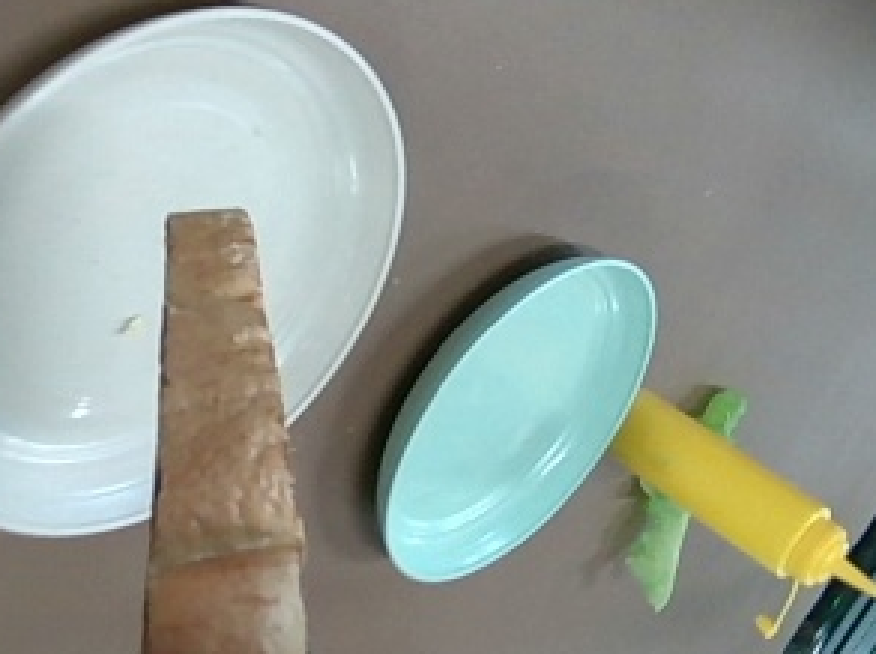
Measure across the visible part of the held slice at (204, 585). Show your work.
Real size ≈ 1.7 cm
Edges: (145, 585), (300, 585)
Size in the image = 300 - 145 = 155 px
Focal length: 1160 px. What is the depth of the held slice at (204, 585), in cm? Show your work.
Depth = focal length · real size / size in the image = 1160 · 1.7 / 155 = 12.7 cm
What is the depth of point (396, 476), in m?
0.55
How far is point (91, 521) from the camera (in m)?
0.42
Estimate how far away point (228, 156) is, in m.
0.40
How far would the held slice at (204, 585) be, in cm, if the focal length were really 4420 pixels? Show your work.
Depth = focal length · real size / size in the image = 4420 · 1.7 / 155 = 48.5 cm
